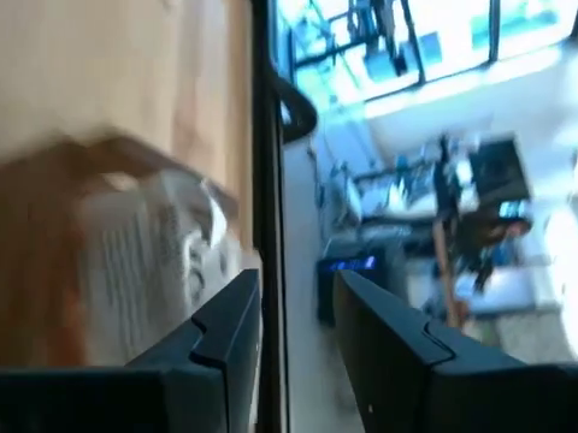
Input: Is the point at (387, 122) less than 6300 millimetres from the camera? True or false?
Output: true
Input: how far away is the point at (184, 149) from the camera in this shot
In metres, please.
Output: 0.241 metres
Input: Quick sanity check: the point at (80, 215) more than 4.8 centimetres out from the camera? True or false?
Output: true
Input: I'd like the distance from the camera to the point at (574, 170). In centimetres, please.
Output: 388.2 centimetres
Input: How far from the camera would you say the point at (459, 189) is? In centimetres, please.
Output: 306.8 centimetres
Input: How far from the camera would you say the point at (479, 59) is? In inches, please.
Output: 142.3 inches
